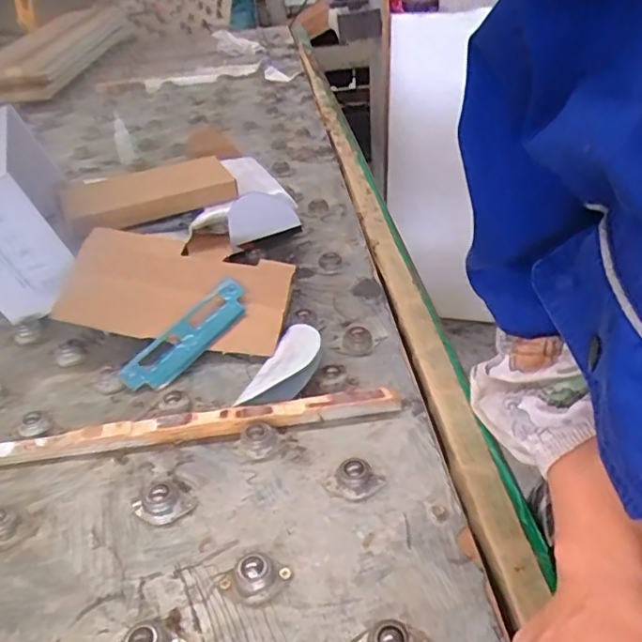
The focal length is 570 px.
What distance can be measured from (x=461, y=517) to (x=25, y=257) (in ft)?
1.596

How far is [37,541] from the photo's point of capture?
409 mm

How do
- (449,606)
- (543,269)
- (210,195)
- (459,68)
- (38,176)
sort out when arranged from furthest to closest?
(459,68) → (38,176) → (210,195) → (449,606) → (543,269)

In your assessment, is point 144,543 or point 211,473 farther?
point 211,473

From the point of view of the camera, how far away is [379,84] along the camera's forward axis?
1.942m

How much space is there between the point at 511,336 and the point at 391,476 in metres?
0.139

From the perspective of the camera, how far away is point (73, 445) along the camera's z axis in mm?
466

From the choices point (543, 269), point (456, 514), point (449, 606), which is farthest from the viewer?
point (456, 514)

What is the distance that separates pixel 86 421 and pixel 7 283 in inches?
7.56

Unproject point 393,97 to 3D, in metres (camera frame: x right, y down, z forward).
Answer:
(0.246, -0.758, 1.935)

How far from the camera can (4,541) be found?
40.4 cm

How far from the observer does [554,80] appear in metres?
0.231

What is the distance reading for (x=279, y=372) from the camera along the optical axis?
1.624 feet

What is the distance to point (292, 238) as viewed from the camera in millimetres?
720

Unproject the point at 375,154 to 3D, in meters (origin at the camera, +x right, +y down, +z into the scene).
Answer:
(0.190, -0.578, 1.980)

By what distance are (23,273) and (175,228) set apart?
0.186 m

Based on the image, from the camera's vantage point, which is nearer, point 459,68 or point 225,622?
point 225,622

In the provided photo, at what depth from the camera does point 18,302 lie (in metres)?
0.607

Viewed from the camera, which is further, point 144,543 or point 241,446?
point 241,446

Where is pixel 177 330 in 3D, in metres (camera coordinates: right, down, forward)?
(-0.137, 0.009, 0.546)

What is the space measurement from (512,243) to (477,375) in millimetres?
113

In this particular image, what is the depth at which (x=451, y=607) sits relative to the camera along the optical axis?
1.143 ft

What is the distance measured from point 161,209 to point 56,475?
35.5 centimetres
